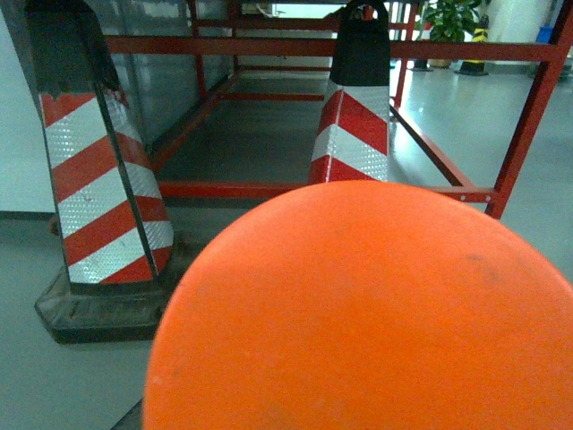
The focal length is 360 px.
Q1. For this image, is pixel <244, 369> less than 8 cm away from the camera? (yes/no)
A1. yes

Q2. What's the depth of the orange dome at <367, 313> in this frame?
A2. 6.7 cm

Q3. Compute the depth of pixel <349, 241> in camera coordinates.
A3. 7.8 cm

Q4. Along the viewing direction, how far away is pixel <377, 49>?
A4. 66.4 cm

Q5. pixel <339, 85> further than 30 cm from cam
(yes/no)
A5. yes

